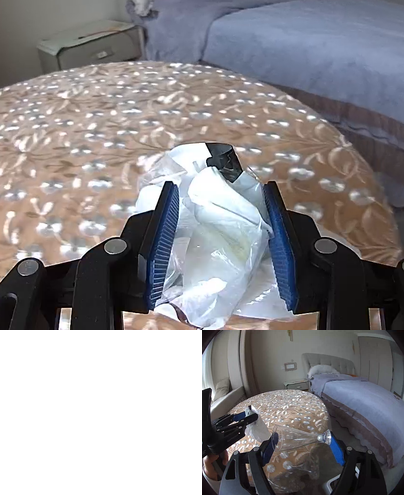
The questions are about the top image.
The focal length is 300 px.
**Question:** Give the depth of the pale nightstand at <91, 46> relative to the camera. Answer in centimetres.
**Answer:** 122.1cm.

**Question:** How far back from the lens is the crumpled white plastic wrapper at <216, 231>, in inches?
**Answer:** 4.2in.

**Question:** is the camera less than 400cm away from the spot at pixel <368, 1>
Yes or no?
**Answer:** Yes.

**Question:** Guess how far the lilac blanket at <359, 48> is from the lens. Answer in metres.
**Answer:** 0.773m.

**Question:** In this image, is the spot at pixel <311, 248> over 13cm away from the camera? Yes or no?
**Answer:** No.

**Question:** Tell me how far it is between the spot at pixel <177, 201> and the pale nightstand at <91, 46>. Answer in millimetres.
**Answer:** 1332mm.

